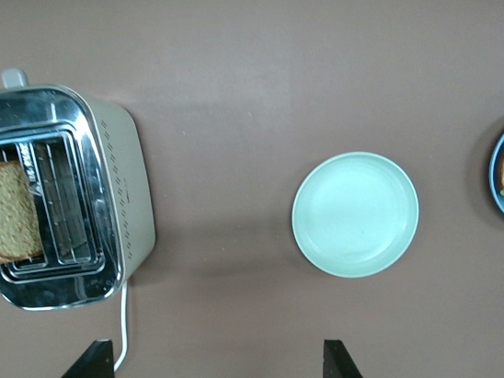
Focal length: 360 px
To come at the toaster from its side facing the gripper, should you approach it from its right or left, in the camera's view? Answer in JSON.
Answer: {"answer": "right"}
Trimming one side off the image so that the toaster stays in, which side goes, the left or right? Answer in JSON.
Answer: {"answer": "right"}
